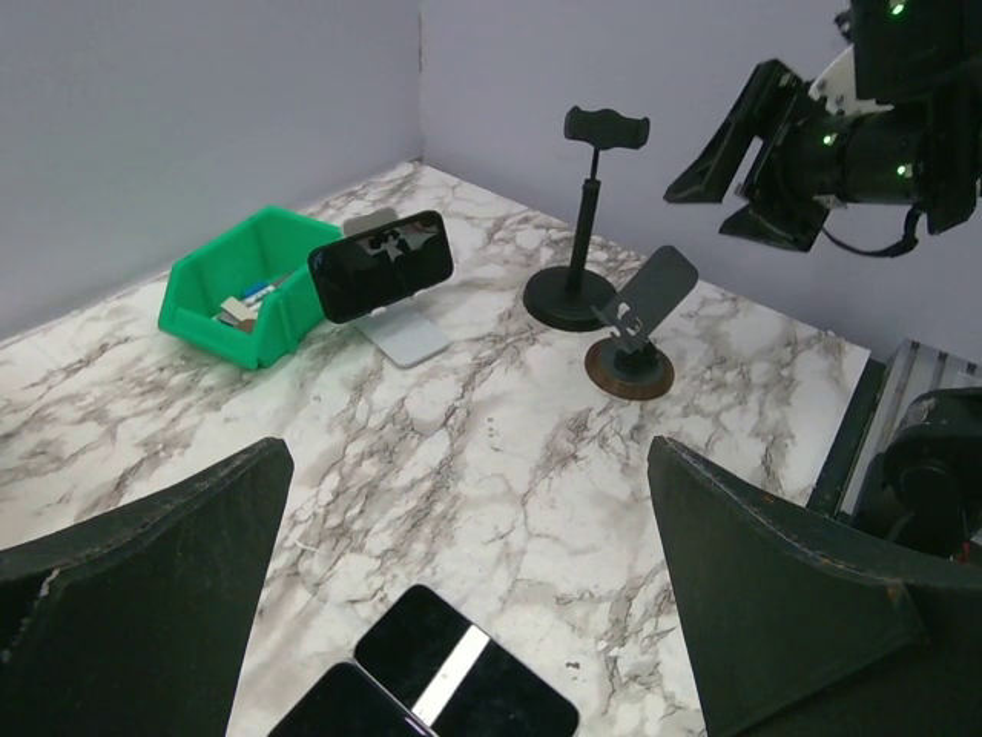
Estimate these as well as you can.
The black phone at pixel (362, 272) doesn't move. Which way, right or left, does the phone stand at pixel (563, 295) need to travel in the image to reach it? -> left
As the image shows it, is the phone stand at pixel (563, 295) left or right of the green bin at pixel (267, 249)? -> right
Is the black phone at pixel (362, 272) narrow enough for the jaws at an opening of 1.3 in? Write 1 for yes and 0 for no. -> 0
